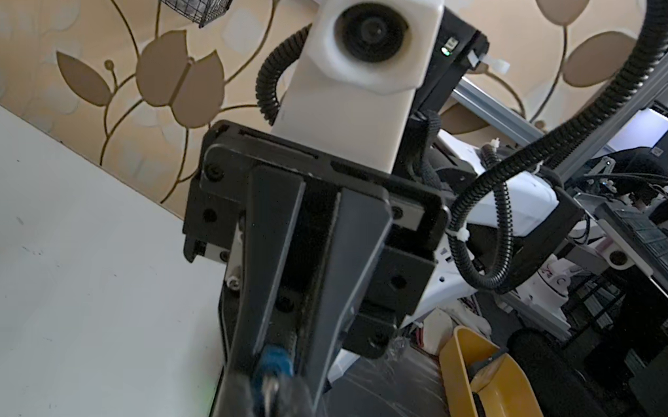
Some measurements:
In this photo, of the spot at (282, 254) and the spot at (563, 360), the one closer to the camera is the spot at (282, 254).
The scene depth at the spot at (383, 254) is 0.182m.
As the crow flies, the spot at (32, 248) to the spot at (563, 360) is 1.296m.
Between the spot at (75, 409) and the spot at (332, 142), the more distant from the lens is the spot at (75, 409).
